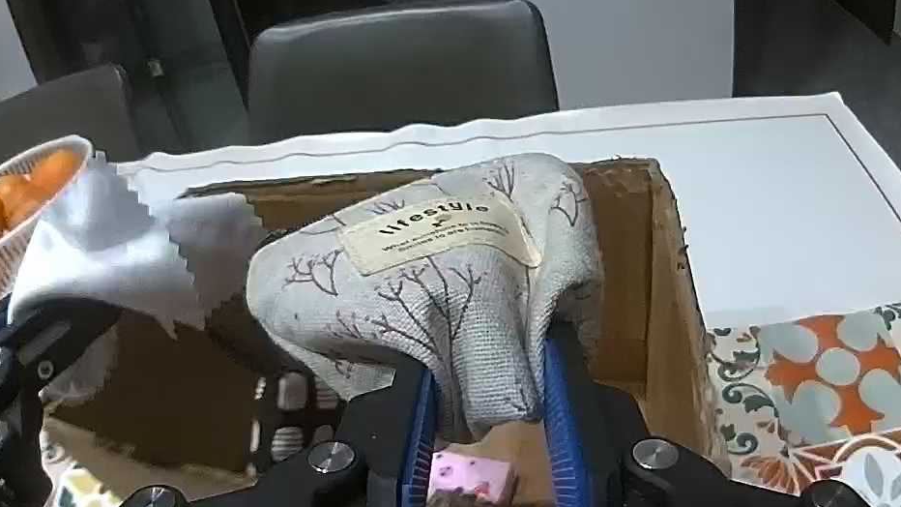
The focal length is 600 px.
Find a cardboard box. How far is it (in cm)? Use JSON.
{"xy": [176, 402], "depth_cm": 24.7}
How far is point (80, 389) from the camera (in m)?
0.139
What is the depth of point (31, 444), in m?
0.086
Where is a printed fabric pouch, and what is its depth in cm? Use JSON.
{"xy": [450, 271], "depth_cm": 11.6}
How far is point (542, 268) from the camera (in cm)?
12.3
